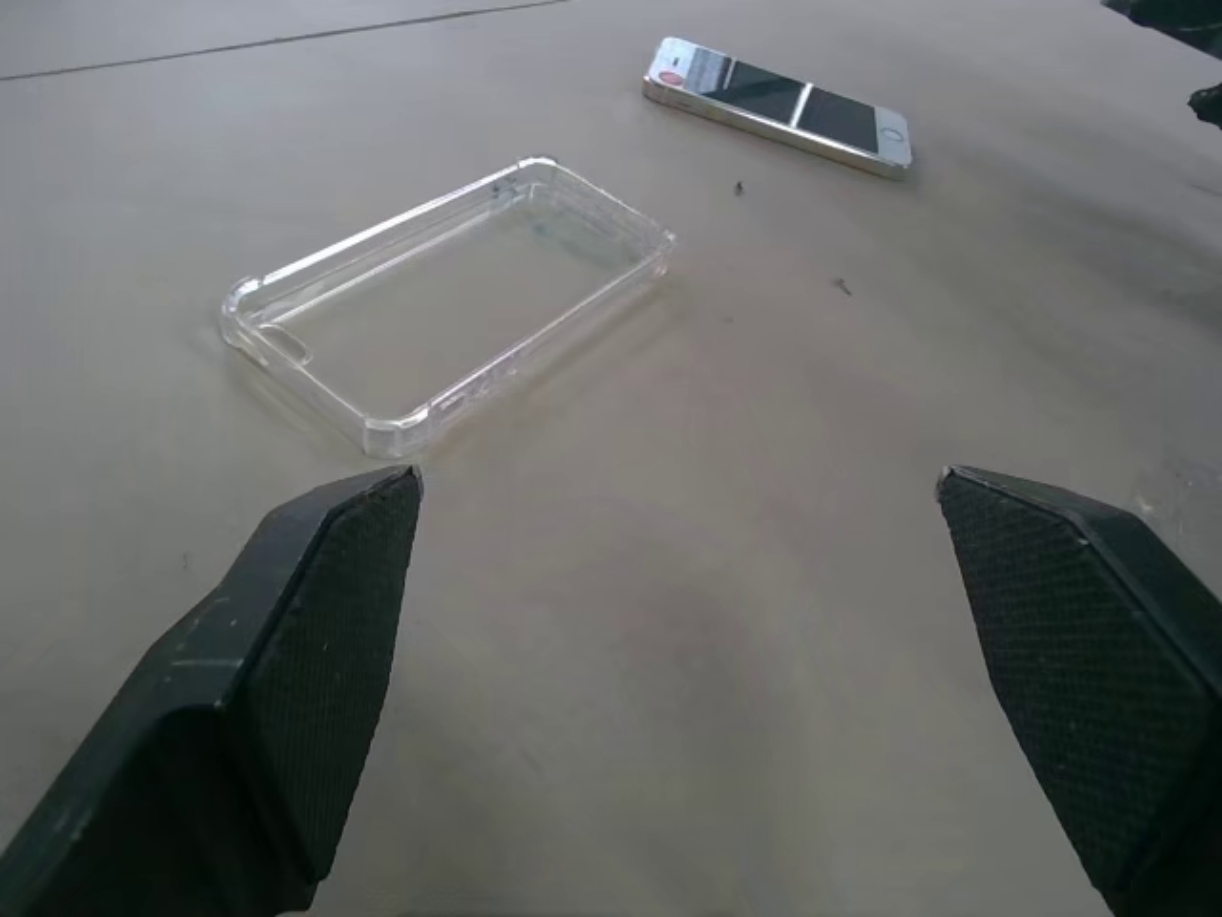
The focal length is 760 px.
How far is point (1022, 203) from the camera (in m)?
0.322
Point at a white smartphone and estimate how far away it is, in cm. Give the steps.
Pixel: (701, 81)
Endpoints: (651, 64), (909, 150)
Size in the image = sqrt((909 - 651)^2 + (150 - 64)^2) = 272 px
Real size ≈ 11.5 cm
Depth = focal length * real size / size in the image = 760 * 11.5 / 272 = 32.1 cm
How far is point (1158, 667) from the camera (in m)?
0.061
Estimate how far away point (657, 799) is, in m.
0.127
